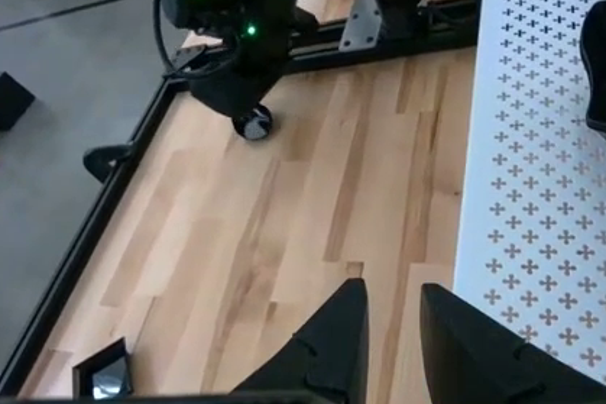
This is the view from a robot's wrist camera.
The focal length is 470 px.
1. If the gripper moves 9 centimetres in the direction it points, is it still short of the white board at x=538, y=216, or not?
yes
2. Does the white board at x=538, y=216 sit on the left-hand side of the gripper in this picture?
no
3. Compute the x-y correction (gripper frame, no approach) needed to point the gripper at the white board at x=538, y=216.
8.0 centimetres right, 2.1 centimetres down
